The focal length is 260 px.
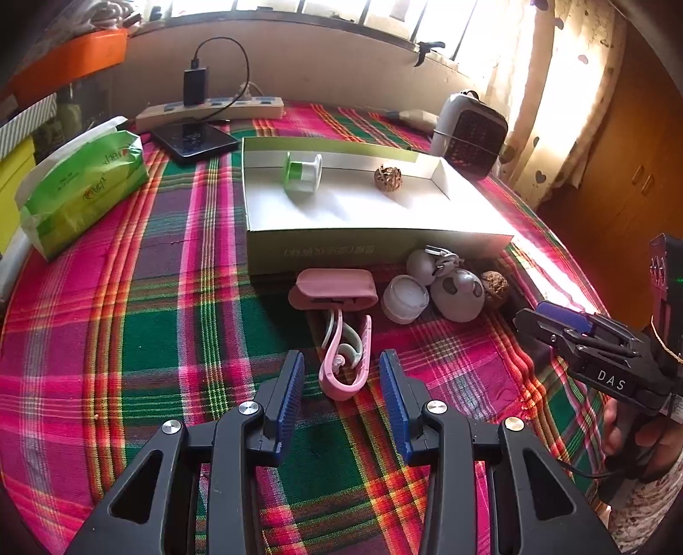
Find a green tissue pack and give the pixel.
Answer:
(81, 183)

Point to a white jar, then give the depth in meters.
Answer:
(405, 298), 0.155 meters

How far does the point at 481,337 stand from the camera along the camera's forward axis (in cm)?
17.3

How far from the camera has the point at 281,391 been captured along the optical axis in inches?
3.39

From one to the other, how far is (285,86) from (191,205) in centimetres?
44.6

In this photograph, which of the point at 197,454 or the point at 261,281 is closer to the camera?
the point at 197,454

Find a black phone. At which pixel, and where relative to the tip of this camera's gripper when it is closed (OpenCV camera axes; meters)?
(194, 140), offset (-0.177, -0.216, 0.112)

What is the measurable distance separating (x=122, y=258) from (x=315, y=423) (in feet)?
0.563

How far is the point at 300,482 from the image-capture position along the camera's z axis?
0.096 meters

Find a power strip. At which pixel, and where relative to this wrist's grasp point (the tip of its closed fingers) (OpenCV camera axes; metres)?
(208,112), offset (-0.208, -0.315, 0.174)

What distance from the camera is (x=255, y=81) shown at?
40.2 centimetres

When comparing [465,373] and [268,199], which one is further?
[268,199]

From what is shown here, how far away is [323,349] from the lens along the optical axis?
5.58 inches

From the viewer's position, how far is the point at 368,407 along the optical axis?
12.7 centimetres

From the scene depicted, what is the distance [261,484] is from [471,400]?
0.129 meters

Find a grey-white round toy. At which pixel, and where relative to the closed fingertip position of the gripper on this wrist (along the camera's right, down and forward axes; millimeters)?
[457, 294], offset (81, -32, 40)

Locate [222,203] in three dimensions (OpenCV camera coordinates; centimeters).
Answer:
(-10.0, -7.3, 19.6)

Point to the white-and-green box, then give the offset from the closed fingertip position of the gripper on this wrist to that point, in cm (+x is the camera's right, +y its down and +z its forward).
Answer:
(367,252), offset (1.8, -6.0, 4.2)

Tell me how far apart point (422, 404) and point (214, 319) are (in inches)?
4.54

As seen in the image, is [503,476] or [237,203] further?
[237,203]

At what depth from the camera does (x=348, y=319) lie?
0.512 ft

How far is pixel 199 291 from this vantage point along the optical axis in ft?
0.469

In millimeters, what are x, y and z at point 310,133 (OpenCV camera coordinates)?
(-43, -224, 326)
